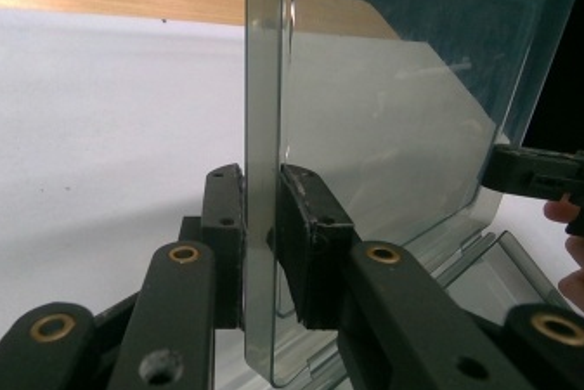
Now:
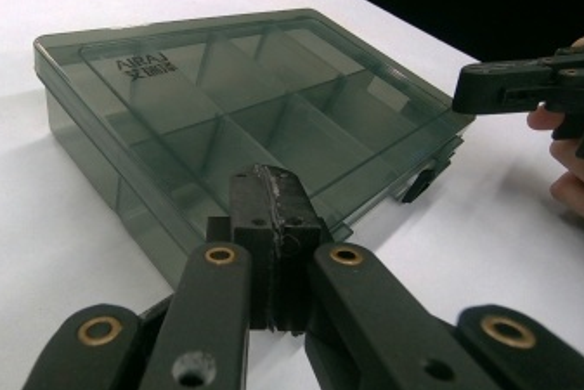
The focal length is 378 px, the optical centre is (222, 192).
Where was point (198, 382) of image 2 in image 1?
on the gripper
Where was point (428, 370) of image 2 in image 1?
on the gripper
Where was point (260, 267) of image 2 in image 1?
on the gripper
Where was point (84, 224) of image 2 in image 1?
out of view
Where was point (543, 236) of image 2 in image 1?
out of view
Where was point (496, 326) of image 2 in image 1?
on the gripper
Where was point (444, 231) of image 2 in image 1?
out of view
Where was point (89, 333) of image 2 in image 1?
on the gripper
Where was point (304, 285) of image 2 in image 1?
on the gripper
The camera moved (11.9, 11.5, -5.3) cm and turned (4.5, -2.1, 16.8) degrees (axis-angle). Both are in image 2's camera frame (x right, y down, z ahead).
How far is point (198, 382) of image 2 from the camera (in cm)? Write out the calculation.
In image 1: it moves with the camera, so can't triangulate
Depth: about 4.9 cm
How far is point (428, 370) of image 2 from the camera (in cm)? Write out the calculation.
In image 1: it moves with the camera, so can't triangulate
Depth: about 4.8 cm
